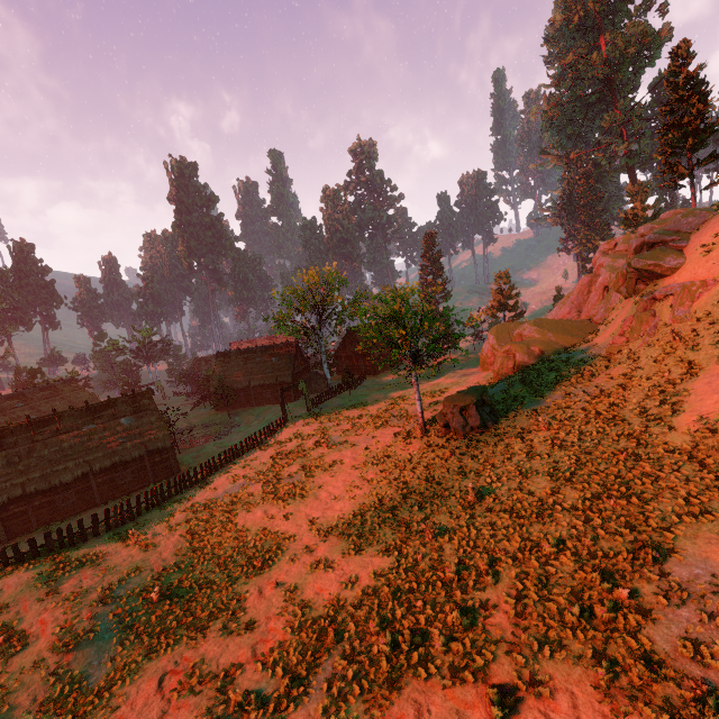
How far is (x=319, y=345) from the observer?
45844mm

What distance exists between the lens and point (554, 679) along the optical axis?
8.80 meters

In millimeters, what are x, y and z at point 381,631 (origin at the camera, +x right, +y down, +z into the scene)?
(692, 8608, 11359)

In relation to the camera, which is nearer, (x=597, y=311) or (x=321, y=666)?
(x=321, y=666)

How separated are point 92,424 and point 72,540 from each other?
614 inches

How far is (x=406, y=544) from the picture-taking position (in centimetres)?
1513

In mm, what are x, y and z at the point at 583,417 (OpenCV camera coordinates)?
(12011, 3101, 19266)

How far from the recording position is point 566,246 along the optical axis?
76.6 m

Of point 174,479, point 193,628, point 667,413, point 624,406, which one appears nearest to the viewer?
point 193,628

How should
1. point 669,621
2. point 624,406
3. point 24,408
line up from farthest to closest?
point 24,408, point 624,406, point 669,621

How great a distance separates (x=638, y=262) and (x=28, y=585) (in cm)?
3804

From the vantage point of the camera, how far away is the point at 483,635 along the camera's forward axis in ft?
33.2

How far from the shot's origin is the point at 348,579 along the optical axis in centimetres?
1439

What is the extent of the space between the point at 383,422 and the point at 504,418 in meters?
10.9

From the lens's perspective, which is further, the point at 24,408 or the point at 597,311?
the point at 24,408

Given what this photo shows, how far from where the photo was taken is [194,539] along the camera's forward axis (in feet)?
63.5

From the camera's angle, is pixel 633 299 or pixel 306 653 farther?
pixel 633 299

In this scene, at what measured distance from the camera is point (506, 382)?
1046 inches

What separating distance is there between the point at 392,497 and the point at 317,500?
4850mm

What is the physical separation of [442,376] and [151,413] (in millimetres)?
33585

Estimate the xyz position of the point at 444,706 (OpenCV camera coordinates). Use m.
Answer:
(2.10, 8.59, 8.91)

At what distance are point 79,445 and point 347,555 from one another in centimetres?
2698

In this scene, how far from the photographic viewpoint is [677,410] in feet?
51.1
